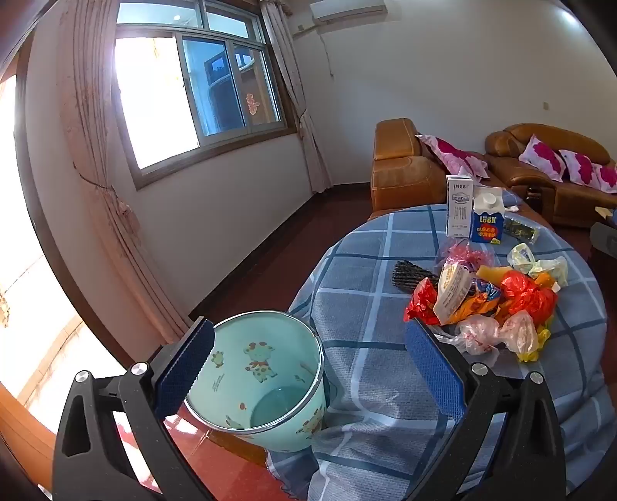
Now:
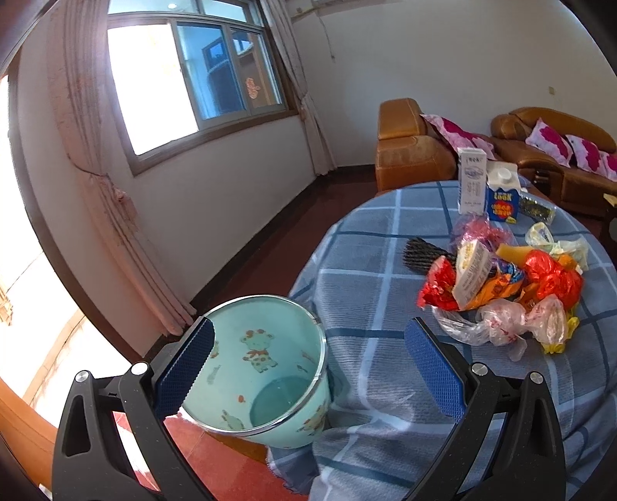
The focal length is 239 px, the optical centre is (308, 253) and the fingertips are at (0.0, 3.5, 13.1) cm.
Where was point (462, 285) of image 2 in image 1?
[442, 302]
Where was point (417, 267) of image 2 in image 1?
[404, 287]
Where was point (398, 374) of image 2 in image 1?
[385, 378]
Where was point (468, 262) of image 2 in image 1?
[449, 282]
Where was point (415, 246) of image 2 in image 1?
[403, 269]
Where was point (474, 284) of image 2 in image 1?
[454, 302]
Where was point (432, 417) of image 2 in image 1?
[415, 414]
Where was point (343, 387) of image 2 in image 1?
[338, 391]
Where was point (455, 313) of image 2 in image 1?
[437, 327]
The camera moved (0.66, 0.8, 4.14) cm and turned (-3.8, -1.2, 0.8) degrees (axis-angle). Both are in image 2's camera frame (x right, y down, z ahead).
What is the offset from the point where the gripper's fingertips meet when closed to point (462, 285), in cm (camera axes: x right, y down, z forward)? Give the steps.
Match in image 1: (442, 302)
Lens distortion: too large to triangulate
Depth ≈ 21.2 cm
Right of the camera ≈ 16.1 cm
Down from the camera ≈ 3.4 cm
From the fingertips = (right, down, depth) − fingertips = (16.1, 3.4, 21.2) − (0.0, 3.5, 13.1) = (16.1, -0.1, 8.1) cm
Would the fingertips close on that exact spot? no
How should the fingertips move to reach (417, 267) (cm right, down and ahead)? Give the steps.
Match in image 1: (404, 287)
Lens distortion: small
Without the rotation = (404, 287) rotated by (3.8, 1.2, -0.8) degrees = (410, 270)
Shift in x = 410 − 417 = -7 px, too small to triangulate
Depth ≈ 30.3 cm
Right of the camera ≈ 14.8 cm
Down from the camera ≈ 2.0 cm
From the fingertips = (right, down, depth) − fingertips = (14.8, 2.0, 30.3) − (0.0, 3.5, 13.1) = (14.8, -1.5, 17.2) cm
Would the fingertips close on that exact spot? no
